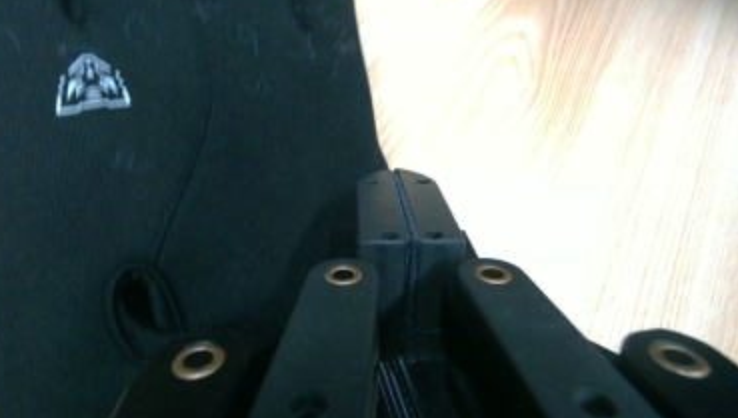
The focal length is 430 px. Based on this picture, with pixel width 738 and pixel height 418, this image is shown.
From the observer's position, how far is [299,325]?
64 mm

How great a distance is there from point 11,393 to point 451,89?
0.150m

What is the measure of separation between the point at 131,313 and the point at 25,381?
0.022 metres

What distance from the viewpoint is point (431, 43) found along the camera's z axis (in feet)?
0.547

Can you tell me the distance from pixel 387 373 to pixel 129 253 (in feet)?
0.209

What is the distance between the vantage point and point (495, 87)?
166mm

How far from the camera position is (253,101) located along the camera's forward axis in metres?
0.127

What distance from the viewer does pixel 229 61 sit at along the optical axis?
0.130 meters

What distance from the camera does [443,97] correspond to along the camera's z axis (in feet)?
0.517

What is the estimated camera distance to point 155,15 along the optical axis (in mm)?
129

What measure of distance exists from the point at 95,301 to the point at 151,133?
0.044 meters

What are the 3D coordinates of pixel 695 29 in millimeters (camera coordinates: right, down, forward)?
(152, -84, 203)

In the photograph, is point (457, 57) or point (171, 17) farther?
point (457, 57)

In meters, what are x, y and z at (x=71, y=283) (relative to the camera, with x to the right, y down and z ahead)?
(-0.064, 0.016, 0.092)

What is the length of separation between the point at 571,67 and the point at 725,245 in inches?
3.47

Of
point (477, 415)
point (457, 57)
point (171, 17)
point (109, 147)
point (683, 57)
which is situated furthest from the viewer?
point (683, 57)

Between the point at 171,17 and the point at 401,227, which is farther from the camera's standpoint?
the point at 171,17

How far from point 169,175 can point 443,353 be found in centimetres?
7.8

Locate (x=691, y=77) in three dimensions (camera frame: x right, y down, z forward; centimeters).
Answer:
(14.0, -5.7, 19.0)

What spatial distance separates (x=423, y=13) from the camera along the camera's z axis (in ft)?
0.565

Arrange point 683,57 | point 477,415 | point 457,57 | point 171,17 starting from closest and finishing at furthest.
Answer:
point 477,415
point 171,17
point 457,57
point 683,57

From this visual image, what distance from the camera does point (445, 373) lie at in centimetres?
8.7

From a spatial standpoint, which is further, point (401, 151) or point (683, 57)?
point (683, 57)
